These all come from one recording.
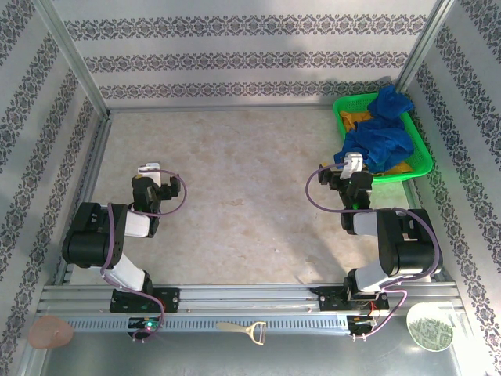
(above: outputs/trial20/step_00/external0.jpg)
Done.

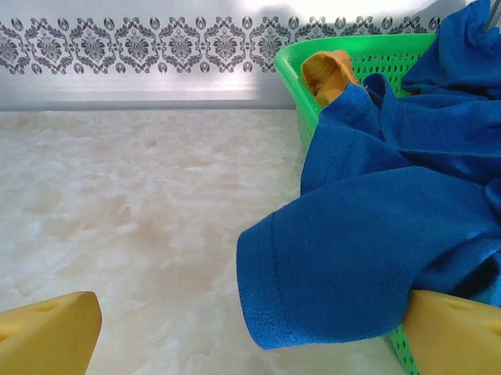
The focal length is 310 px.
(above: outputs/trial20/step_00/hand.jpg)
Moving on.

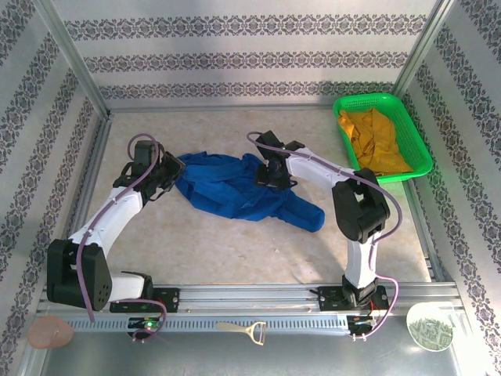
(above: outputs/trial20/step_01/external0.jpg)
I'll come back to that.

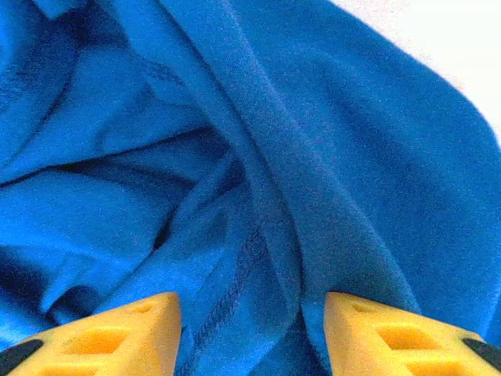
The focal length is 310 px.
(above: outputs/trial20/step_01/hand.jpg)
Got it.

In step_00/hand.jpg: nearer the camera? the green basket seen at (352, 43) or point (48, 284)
Going with point (48, 284).
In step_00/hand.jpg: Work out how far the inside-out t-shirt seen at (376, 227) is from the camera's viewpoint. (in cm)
Looks like 10.3 cm.
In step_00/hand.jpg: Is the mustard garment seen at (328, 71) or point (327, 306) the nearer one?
Looks like point (327, 306).
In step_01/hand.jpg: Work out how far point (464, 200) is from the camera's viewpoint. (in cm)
It's 10.8 cm away.
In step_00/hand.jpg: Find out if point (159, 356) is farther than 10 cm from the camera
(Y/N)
Y
